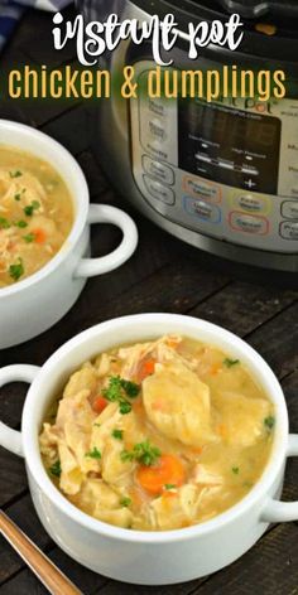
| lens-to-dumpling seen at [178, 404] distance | 1041 millimeters. |
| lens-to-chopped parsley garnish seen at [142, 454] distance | 1035 millimeters. |
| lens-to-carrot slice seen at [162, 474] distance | 1032 millimeters. |
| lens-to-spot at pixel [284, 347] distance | 1167 millimeters. |
